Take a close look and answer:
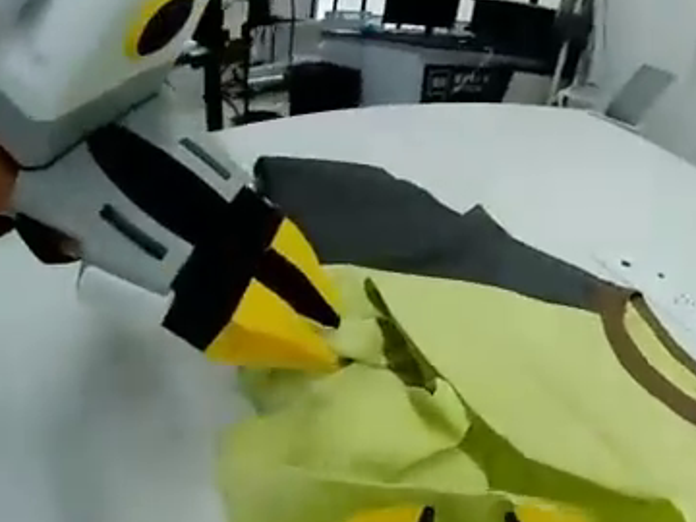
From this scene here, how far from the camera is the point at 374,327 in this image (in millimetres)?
203

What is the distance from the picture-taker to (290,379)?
7.08 inches

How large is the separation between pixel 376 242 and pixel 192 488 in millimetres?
197

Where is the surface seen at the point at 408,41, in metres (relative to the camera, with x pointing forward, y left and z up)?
(1.990, -0.252, 1.205)

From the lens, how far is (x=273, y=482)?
13.6 centimetres

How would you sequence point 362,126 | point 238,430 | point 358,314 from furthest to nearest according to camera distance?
point 362,126 > point 358,314 > point 238,430

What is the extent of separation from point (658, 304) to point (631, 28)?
2303 millimetres

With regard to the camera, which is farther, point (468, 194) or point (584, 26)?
point (584, 26)

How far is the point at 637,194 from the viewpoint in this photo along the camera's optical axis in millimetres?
418

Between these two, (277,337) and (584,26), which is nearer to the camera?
(277,337)

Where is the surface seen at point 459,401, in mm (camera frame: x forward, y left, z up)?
(158, -45, -58)

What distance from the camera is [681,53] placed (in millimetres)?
1411

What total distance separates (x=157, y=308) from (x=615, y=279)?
1.077 ft

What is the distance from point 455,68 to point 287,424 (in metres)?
2.144

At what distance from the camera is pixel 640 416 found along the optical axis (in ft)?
0.504

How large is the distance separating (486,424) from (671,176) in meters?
0.636

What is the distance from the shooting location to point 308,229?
302mm

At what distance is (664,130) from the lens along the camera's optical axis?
70.08 inches

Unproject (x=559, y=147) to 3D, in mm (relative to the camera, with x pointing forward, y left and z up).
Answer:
(537, -303, 181)

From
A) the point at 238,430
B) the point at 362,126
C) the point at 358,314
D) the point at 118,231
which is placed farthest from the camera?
the point at 362,126

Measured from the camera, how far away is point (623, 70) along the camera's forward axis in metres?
1.726

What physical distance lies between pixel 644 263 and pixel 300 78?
2.613m

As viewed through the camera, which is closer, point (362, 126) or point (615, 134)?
point (362, 126)
